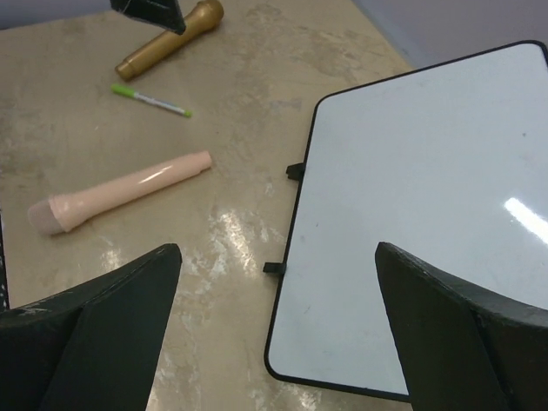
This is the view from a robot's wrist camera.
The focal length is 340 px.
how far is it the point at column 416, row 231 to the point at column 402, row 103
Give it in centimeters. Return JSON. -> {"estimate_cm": 19.7}
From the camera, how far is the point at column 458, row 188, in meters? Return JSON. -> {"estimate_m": 0.348}
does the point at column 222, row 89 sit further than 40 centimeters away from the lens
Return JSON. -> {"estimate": true}
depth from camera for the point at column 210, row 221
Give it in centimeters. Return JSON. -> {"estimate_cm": 46.2}
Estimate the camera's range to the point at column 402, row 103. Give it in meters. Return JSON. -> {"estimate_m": 0.454}
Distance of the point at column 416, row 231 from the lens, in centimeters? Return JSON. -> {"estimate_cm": 34.5}
